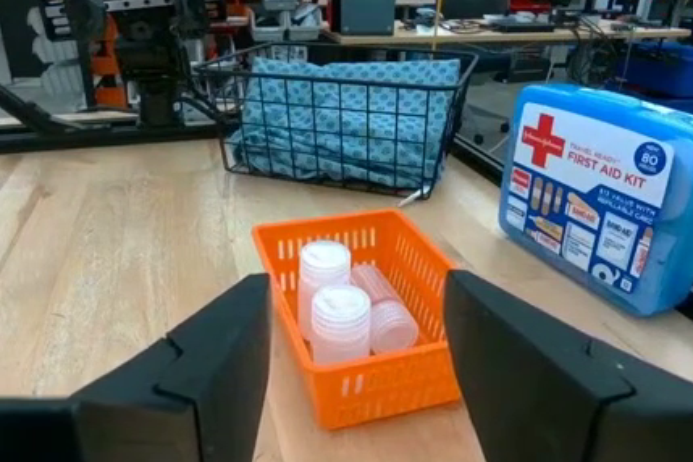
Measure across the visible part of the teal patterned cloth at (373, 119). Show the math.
Physical size ≈ 21.8 cm
Opposite edges: (242, 108), (445, 125)
Size in pixels = √((445 - 242)² + (125 - 108)²) = 204 px
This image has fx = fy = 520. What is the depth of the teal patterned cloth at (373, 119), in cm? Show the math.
Depth = focal length · physical size / size in pixels = 520 · 21.8 / 204 = 55.6 cm
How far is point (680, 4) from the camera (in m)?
4.879
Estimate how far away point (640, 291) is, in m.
0.351
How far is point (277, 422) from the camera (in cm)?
28.0
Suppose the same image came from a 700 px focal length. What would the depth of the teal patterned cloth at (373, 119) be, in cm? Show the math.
Depth = focal length · physical size / size in pixels = 700 · 21.8 / 204 = 74.8 cm
